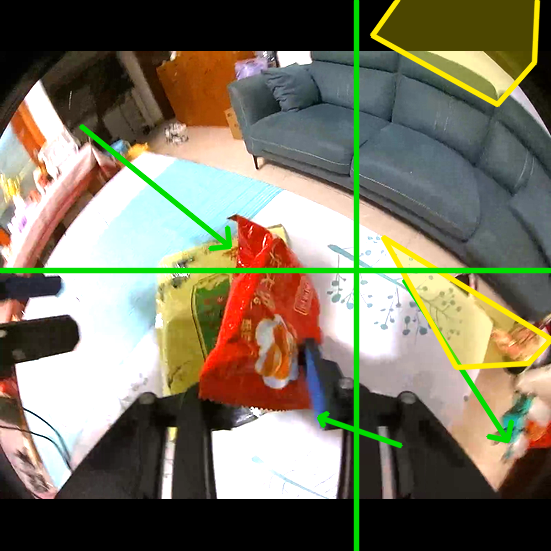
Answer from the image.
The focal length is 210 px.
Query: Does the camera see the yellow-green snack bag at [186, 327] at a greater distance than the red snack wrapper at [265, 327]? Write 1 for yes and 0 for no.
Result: 1
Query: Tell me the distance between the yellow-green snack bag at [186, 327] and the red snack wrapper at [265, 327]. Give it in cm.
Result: From the yellow-green snack bag at [186, 327] to the red snack wrapper at [265, 327] it is 7.6 centimetres.
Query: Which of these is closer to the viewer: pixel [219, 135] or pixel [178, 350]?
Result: Looking at pixel [219, 135] and pixel [178, 350], the camera sits closer to pixel [178, 350].
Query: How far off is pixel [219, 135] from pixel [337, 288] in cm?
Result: Going straight from pixel [337, 288] to pixel [219, 135] covers 223.4 centimetres.
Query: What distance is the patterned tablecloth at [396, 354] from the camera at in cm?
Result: From where the picture was taken, the patterned tablecloth at [396, 354] is about 12.9 centimetres away.
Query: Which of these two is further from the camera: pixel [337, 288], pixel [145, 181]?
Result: Between pixel [145, 181] and pixel [337, 288], the one that lies farther from the camera is pixel [145, 181].
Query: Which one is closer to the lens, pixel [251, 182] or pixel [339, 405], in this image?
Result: In the depth comparison of pixel [251, 182] and pixel [339, 405], the closer one is pixel [339, 405].
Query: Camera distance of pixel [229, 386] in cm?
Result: The range from the camera to pixel [229, 386] is 6.8 centimetres.
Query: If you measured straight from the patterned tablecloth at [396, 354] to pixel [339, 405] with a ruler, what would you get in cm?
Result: From the patterned tablecloth at [396, 354] to pixel [339, 405] it is 8.8 centimetres.
